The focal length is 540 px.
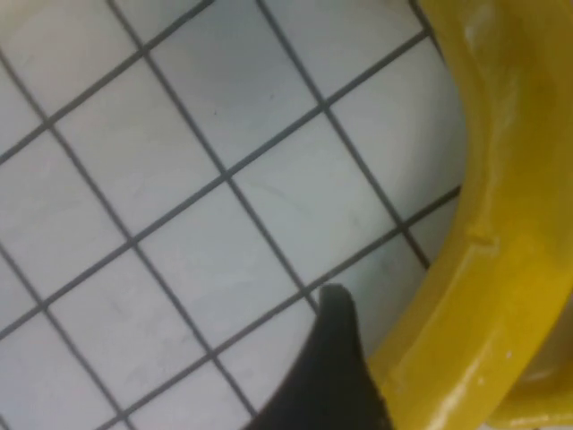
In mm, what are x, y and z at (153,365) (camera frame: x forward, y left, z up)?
(191, 44, -51)

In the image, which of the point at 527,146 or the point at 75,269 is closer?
the point at 527,146

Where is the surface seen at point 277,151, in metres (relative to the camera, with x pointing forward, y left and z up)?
(0.179, 0.001, 0.023)

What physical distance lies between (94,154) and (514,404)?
16.1 cm

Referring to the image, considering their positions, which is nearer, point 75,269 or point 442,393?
point 442,393

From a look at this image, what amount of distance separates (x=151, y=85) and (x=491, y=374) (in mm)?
135

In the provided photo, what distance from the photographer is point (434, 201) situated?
18.0cm

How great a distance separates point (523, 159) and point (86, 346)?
0.501 ft

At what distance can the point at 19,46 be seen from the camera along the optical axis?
0.580 ft

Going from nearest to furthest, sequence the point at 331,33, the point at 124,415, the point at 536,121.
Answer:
1. the point at 536,121
2. the point at 331,33
3. the point at 124,415

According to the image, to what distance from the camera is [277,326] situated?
0.616 feet

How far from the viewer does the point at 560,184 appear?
0.14 metres

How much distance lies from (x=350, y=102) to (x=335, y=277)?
0.06 metres

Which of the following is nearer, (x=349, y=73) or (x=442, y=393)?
(x=442, y=393)

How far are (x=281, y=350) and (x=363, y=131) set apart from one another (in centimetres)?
8.1

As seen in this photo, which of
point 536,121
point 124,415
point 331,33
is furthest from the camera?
point 124,415

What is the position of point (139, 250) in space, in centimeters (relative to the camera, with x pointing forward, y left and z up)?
(18.5, 4.8, -1.0)

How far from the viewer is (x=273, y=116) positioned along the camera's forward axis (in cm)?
17.7

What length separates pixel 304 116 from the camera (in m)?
0.18

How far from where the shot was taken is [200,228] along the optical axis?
183 millimetres

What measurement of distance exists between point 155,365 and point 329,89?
11.2 cm

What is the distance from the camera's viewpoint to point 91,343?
0.19 meters

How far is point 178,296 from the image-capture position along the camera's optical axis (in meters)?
0.19
